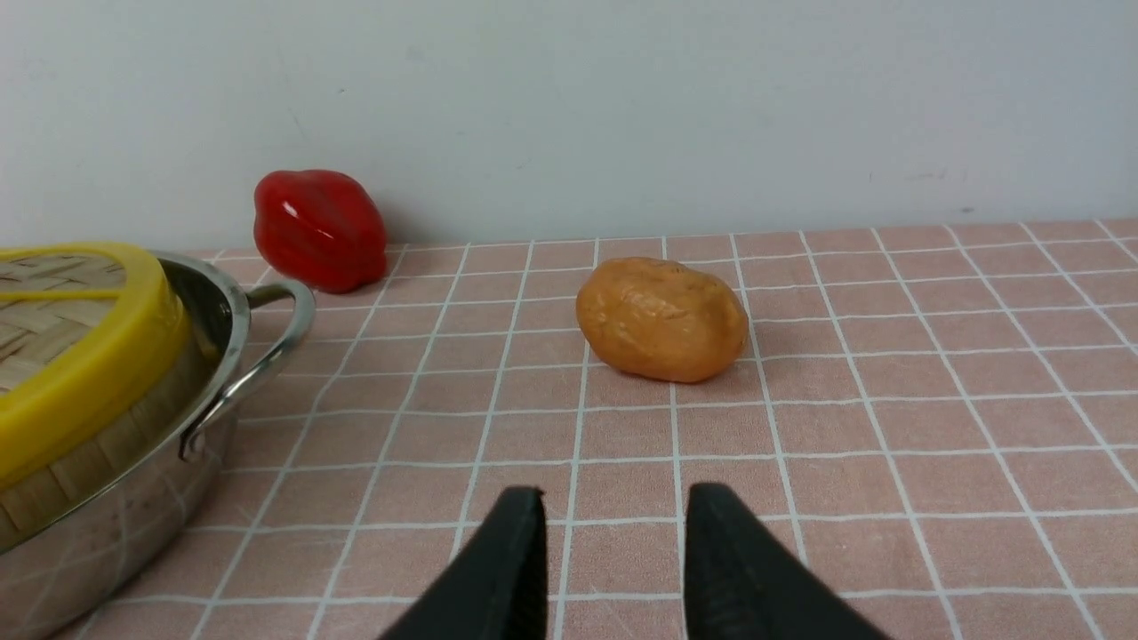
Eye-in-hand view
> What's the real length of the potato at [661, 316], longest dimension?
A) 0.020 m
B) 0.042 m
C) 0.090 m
C
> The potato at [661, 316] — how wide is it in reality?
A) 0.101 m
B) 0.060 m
B
